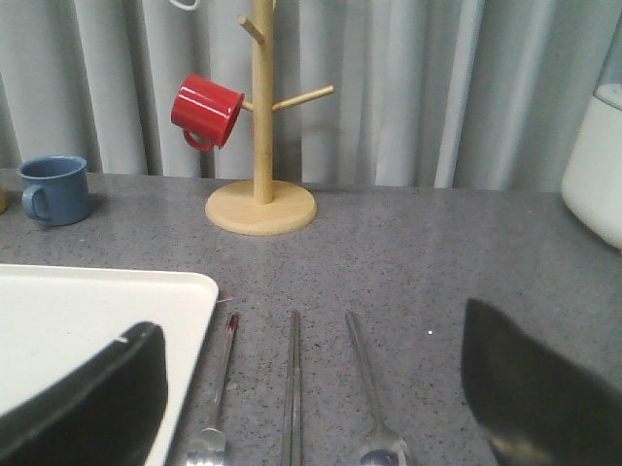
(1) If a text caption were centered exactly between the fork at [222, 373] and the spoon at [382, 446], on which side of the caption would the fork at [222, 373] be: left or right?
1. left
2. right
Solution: 1.
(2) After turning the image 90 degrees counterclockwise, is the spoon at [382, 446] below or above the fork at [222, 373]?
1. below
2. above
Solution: 2.
